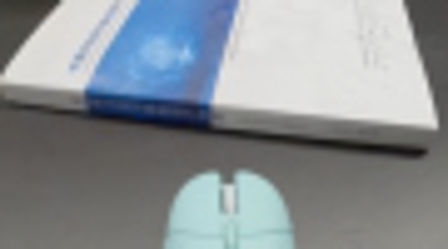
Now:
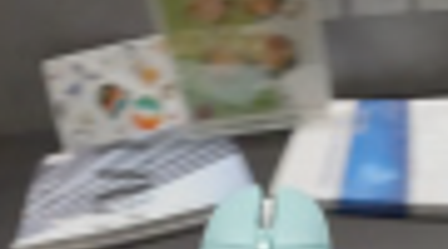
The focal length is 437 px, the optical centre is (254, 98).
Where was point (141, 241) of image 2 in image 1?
out of view
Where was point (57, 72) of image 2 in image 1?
out of view
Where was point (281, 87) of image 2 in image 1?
out of view
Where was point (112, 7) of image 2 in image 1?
out of view
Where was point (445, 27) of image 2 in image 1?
out of view
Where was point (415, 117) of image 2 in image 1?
out of view
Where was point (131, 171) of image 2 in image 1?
out of view
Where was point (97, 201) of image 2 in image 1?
out of view
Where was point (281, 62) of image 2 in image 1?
out of view
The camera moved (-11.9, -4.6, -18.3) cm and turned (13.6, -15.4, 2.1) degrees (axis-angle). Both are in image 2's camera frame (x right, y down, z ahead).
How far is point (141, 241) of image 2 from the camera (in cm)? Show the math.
Match in image 1: out of view, so can't triangulate
Depth ≈ 46.9 cm
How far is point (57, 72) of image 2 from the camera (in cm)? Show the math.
Match in image 1: out of view, so can't triangulate
Depth ≈ 64.2 cm
